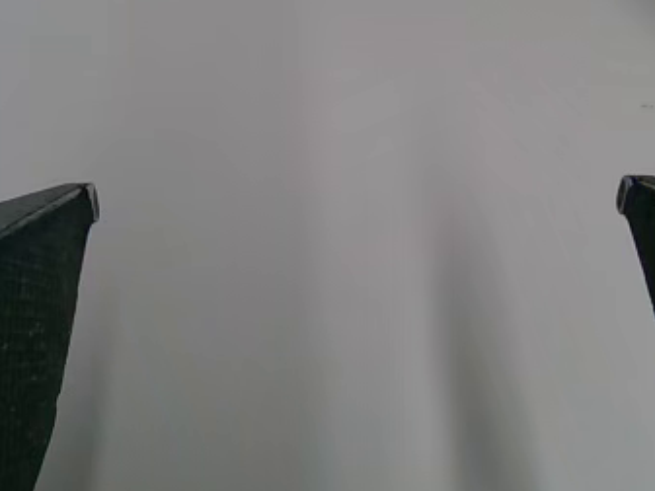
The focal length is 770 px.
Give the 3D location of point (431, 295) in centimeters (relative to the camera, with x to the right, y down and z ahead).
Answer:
(2.3, 1.1, 17.1)

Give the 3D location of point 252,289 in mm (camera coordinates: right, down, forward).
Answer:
(-17, 9, 173)

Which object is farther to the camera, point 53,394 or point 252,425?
point 252,425

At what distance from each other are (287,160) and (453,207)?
4.2 cm

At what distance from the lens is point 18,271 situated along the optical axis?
78mm

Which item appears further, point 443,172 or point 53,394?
point 443,172

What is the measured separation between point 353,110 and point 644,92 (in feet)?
0.252

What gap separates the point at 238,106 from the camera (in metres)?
0.201

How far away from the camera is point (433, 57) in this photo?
0.681 feet

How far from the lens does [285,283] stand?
17.4cm

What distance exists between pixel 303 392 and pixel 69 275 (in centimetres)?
7.7

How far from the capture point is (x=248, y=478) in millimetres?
152

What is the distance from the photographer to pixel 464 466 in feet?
0.500

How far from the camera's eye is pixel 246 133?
0.196 m

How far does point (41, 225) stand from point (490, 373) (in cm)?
10.4

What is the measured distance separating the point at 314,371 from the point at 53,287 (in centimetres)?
8.3

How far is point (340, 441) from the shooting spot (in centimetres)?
15.6

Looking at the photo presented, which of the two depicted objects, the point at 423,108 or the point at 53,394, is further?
the point at 423,108

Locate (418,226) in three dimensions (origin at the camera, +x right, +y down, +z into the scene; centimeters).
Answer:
(2.1, -0.5, 18.0)

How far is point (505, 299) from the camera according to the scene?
0.169 m

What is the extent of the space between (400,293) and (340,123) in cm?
5.0
